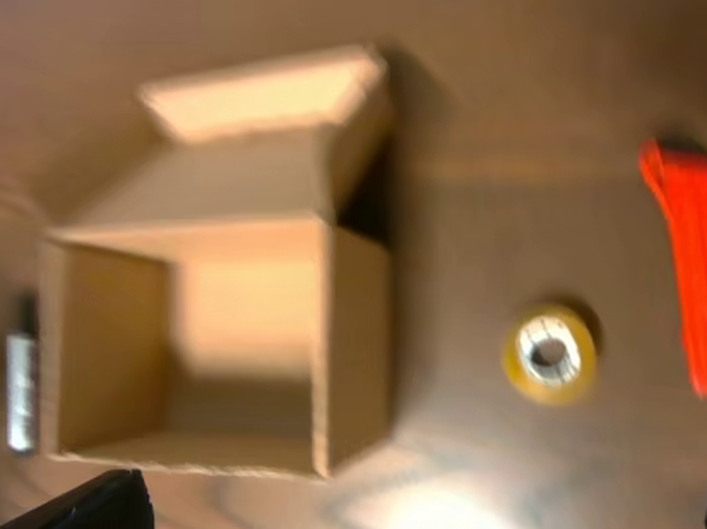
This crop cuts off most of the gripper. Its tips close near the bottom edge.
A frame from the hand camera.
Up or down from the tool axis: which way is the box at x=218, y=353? down
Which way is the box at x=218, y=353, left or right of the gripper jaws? left
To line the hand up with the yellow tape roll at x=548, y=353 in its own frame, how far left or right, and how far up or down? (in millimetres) right: 84 / down: 102
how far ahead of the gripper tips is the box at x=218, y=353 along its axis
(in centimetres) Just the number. 29.7
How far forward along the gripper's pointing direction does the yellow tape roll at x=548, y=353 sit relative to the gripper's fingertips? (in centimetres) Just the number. 23.5
